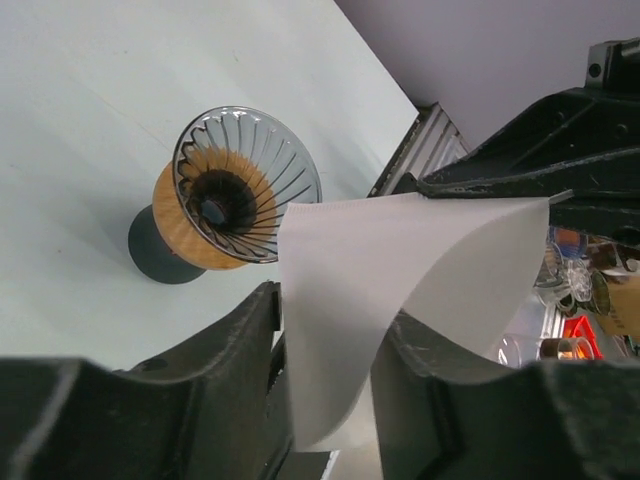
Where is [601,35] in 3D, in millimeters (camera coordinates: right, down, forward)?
(425, -317, 592)

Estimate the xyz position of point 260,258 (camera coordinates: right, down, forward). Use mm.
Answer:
(-41, 10, 254)

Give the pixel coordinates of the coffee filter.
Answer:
[401, 285]

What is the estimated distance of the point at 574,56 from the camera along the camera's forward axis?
628 mm

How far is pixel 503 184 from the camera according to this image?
0.159 m

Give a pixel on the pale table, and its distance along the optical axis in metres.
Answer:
[90, 91], 0.404 metres

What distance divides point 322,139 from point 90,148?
0.313 metres

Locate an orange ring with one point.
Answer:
(178,225)

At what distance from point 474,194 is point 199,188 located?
0.208 metres

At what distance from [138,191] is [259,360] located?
0.364 meters

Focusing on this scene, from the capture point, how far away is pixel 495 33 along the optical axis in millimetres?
651

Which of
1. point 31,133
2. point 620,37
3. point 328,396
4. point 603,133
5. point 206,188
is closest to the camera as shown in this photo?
point 328,396

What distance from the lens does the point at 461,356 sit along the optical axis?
0.259 ft

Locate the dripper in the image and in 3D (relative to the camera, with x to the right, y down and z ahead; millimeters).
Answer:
(261, 160), at (-48, -64, 305)

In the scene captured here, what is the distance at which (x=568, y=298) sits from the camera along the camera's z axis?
2.923ft

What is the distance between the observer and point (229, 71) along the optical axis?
51.3 cm

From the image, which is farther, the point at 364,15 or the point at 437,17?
the point at 364,15

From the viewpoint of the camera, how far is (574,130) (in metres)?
0.168

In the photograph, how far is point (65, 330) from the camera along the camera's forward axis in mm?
349

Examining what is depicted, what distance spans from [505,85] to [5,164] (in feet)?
2.449

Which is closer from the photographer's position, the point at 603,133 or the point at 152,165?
the point at 603,133
